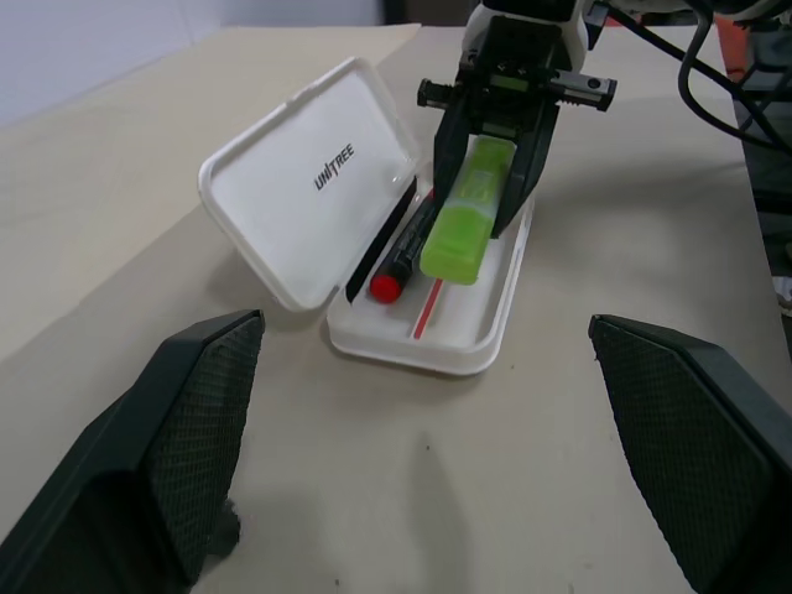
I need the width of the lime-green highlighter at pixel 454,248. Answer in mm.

About 24 mm

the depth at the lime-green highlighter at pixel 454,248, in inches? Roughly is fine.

About 8 in

